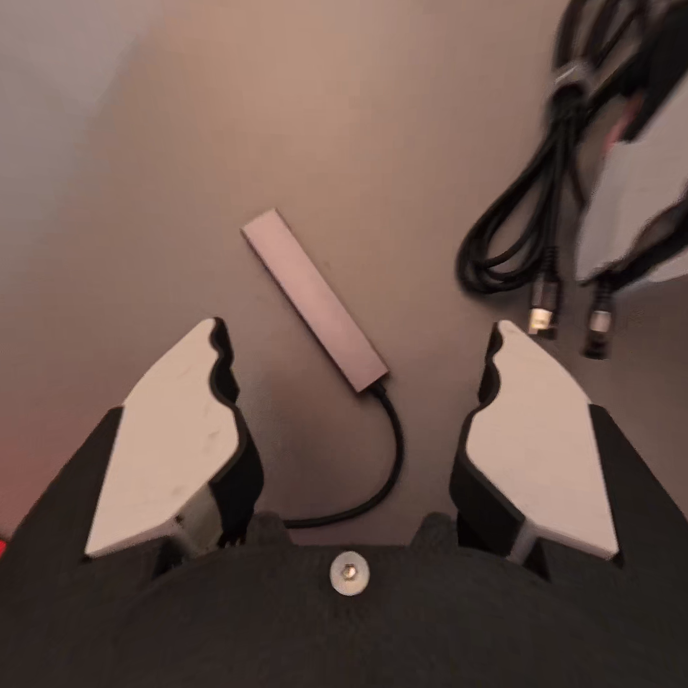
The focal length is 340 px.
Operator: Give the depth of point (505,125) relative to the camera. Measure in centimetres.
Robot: about 17.7 cm
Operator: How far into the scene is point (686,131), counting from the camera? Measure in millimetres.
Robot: about 100 mm
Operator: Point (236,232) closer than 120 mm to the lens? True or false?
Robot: false
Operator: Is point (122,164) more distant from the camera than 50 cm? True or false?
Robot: false
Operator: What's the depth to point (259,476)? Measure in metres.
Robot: about 0.080 m
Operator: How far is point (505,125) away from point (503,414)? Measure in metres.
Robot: about 0.173 m
